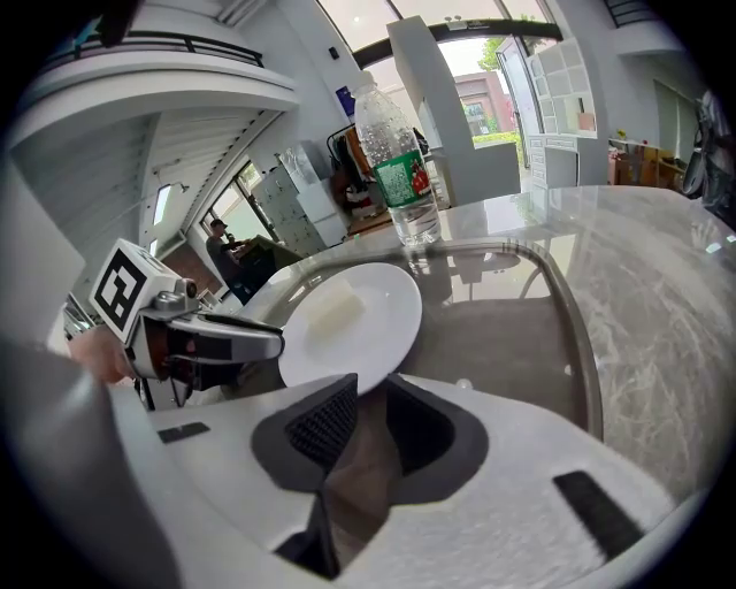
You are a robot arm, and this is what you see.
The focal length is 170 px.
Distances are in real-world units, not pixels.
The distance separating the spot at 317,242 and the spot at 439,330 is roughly 117.8 in.
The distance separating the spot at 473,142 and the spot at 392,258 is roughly 57.4 in.
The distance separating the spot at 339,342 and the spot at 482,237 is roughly 8.0 in.
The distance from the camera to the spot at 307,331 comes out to 7.1 in.
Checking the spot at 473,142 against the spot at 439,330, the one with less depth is the spot at 439,330.
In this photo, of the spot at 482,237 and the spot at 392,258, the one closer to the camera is the spot at 482,237.
